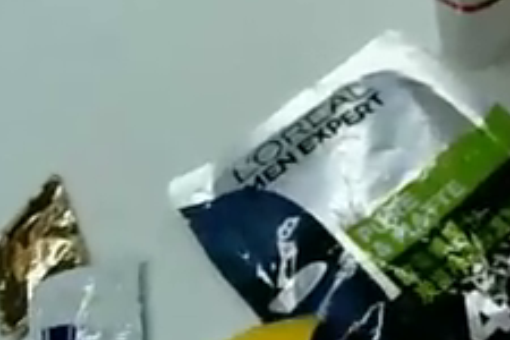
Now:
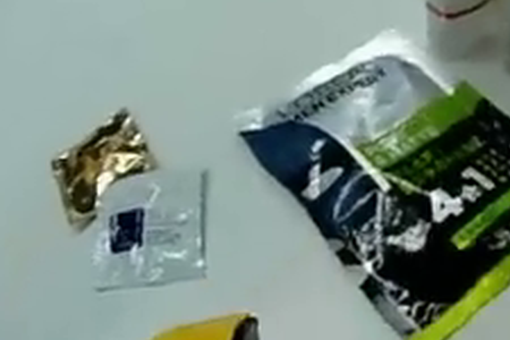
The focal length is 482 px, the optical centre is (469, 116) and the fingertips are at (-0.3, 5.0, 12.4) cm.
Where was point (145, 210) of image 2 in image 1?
[76, 325]
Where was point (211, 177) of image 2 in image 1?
[152, 275]
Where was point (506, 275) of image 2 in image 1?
out of view
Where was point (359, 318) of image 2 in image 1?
out of view
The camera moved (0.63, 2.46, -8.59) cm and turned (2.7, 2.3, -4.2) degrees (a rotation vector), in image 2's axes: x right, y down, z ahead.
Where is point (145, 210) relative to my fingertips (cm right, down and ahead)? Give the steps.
In image 1: (76, 325)
Lens distortion: too large to triangulate
Depth by eye ≈ 20.0 cm
Right of the camera ≈ -16.5 cm
Down from the camera ≈ 4.7 cm
From the fingertips = (right, down, depth) − fingertips = (-16.5, 4.7, 20.0) − (-0.3, 5.0, 12.4) = (-16.2, -0.3, 7.6) cm
Between the fingers? no
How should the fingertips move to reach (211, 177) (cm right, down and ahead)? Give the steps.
In image 1: (152, 275)
Lens distortion: too large to triangulate
Depth by eye ≈ 21.8 cm
Right of the camera ≈ -13.1 cm
Down from the camera ≈ 3.1 cm
From the fingertips = (right, down, depth) − fingertips = (-13.1, 3.1, 21.8) − (-0.3, 5.0, 12.4) = (-12.8, -1.9, 9.4) cm
Between the fingers? no
